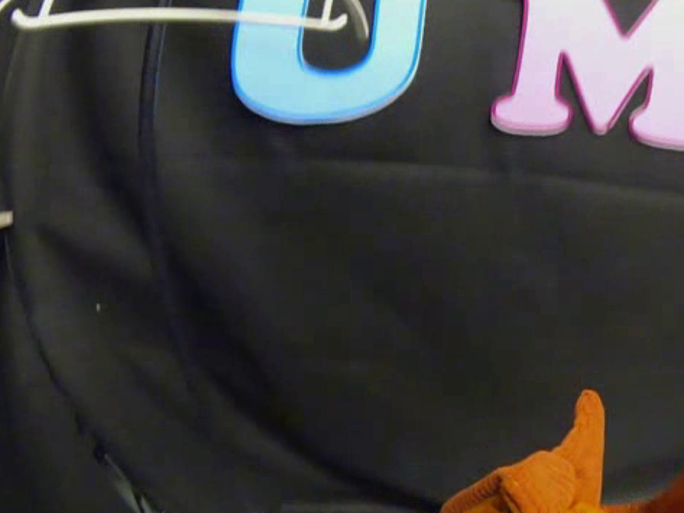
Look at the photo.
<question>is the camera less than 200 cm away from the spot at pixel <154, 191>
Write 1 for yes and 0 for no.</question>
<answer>1</answer>
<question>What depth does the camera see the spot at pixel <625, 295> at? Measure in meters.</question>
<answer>0.609 m</answer>
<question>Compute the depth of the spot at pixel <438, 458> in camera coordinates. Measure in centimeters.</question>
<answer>79.7 cm</answer>
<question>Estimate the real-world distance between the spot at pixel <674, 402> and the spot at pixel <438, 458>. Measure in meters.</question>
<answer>0.479 m</answer>
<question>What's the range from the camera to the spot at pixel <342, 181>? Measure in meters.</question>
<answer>0.648 m</answer>
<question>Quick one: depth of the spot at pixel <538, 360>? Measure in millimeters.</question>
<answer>674 mm</answer>
